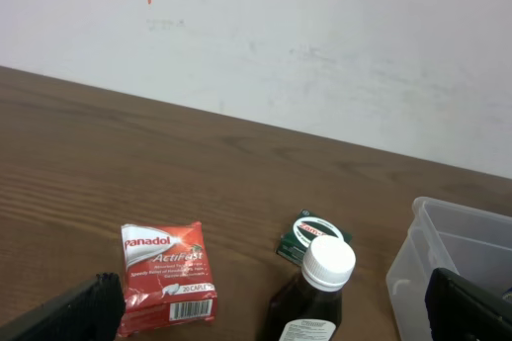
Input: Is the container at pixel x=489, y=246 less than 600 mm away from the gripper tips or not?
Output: Yes.
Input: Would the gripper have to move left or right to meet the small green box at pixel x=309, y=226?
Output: From what I can see, right.
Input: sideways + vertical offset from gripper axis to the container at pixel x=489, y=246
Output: The alignment correction needed for the container at pixel x=489, y=246 in the tool frame is 22.0 cm to the right and 13.1 cm down.
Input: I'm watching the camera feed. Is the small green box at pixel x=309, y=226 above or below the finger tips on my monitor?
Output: In the picture, the small green box at pixel x=309, y=226 is above the finger tips.
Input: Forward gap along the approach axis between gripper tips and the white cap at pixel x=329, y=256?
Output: Approx. 8.2 cm.
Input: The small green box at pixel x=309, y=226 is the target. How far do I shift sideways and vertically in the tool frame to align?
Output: Go 4.6 cm to the right and 13.3 cm down.
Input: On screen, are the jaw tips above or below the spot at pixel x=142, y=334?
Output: The jaw tips appear above the spot at pixel x=142, y=334 in the photo.
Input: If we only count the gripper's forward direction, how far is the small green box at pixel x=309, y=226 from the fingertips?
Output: I'd say 21.7 cm.
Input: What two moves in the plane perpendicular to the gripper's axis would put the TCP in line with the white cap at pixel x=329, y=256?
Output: In the gripper frame, pointing the fingers straight at the white cap at pixel x=329, y=256 calls for a shift of 3.8 cm to the right and 5.8 cm down.
